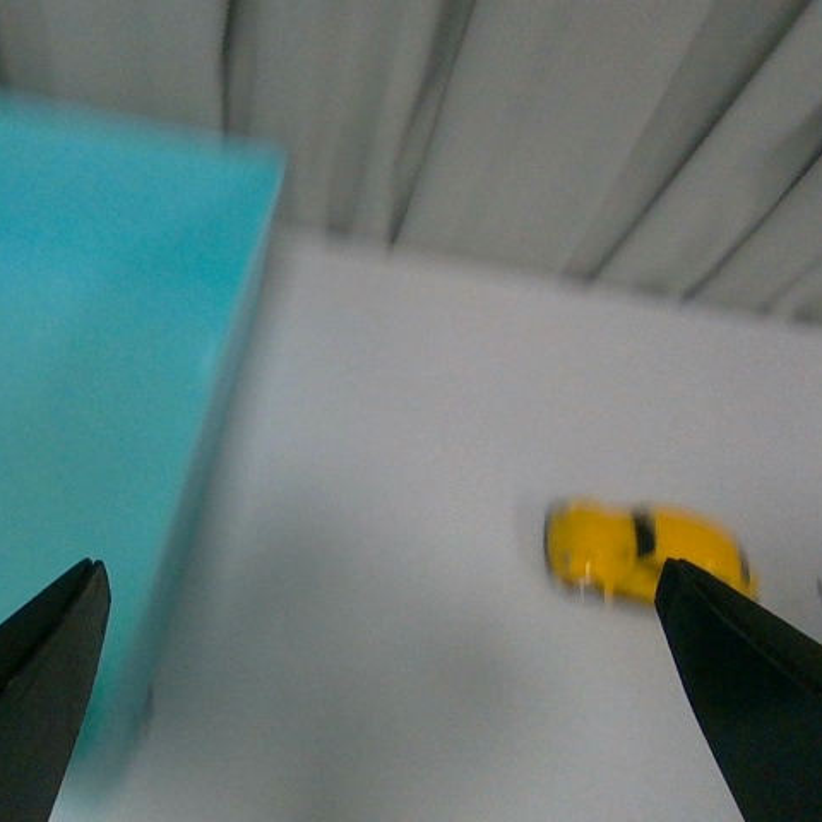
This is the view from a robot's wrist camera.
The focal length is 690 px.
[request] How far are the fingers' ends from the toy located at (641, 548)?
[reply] About 26.8 centimeters.
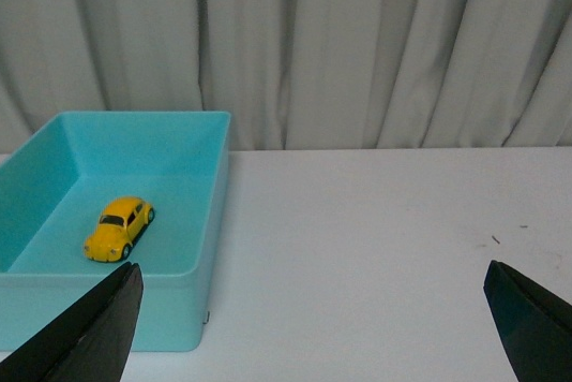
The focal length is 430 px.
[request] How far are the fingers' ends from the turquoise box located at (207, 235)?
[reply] About 27.0 centimeters.
